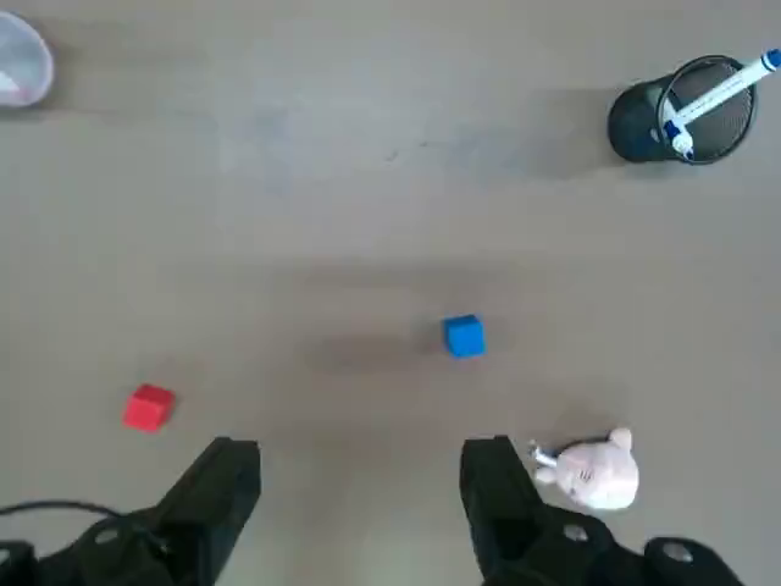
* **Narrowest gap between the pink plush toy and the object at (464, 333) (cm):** 15.2 cm
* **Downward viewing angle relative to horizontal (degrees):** 77 degrees
